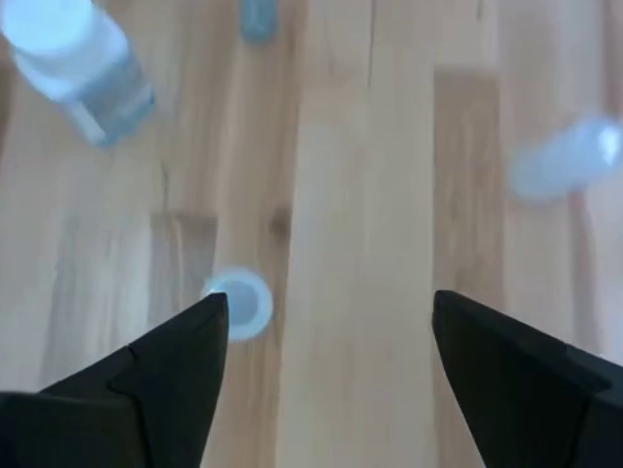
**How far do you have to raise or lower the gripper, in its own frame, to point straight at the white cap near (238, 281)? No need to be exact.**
The gripper should go 52 millimetres down.

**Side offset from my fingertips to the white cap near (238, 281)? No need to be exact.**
Approximately 42 millimetres to the left.

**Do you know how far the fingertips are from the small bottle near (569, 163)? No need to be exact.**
About 185 millimetres from the small bottle near (569, 163).

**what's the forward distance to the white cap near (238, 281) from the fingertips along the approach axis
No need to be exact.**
127 millimetres in the pointing direction.

